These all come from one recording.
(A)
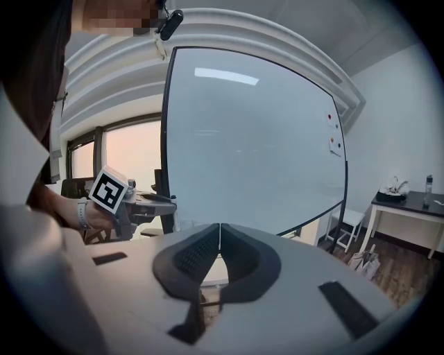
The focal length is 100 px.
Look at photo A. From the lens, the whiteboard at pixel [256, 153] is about 36.1 cm away.
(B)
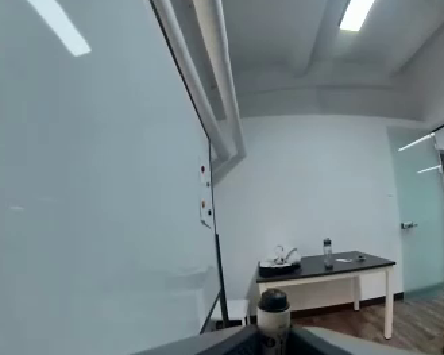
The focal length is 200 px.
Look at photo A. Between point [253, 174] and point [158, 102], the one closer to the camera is point [253, 174].
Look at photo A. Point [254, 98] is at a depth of 35.5 cm.
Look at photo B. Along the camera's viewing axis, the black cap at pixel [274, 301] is 8.9 cm out.
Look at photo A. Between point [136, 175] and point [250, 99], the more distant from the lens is point [136, 175].
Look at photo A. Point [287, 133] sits 39.1 cm from the camera.
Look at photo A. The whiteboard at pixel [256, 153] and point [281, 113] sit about 23.6 cm from each other.
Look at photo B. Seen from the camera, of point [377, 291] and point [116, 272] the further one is point [377, 291].
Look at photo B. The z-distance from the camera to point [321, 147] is 233.9 cm.
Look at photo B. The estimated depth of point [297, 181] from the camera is 227.9 cm.
